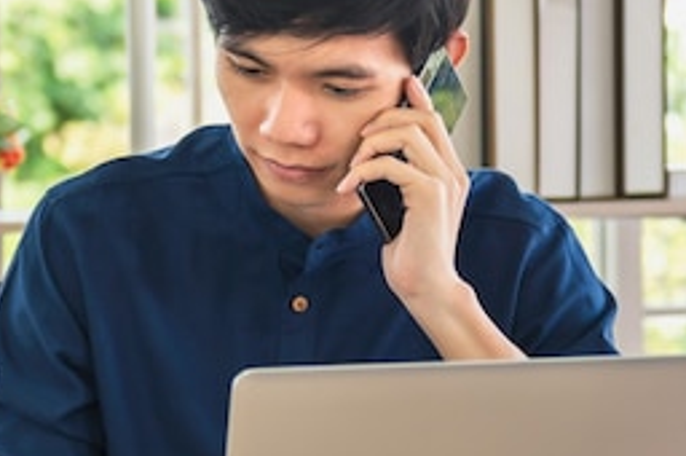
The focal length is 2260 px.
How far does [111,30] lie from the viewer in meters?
6.03

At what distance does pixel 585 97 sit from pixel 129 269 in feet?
4.36

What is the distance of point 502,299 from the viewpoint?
2.07m

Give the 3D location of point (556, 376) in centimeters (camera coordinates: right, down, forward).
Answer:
(14, 9, 145)

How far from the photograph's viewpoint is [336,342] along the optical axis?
2.04 metres

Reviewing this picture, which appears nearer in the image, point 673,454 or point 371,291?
point 673,454

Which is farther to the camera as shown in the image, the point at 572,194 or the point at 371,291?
the point at 572,194

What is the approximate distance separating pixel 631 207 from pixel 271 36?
1.40 metres

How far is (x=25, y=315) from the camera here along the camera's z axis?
6.60 feet

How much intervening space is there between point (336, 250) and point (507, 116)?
1.20 metres

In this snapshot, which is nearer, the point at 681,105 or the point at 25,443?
the point at 25,443

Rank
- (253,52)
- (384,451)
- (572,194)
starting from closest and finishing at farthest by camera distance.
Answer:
(384,451)
(253,52)
(572,194)

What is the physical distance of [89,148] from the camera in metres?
6.10

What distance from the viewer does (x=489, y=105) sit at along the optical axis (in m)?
3.19

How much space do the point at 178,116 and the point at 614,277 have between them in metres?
2.39

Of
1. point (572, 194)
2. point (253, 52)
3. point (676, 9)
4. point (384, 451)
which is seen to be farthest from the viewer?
point (676, 9)

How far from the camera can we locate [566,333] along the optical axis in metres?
2.05

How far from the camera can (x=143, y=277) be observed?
2028 mm

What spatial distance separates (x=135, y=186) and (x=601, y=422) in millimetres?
729

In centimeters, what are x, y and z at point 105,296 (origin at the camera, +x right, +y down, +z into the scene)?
(-21, 6, 201)

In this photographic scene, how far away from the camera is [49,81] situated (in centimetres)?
604

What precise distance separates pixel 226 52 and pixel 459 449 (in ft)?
1.96

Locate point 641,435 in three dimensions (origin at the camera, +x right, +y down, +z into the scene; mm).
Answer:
(194, 135, 1480)
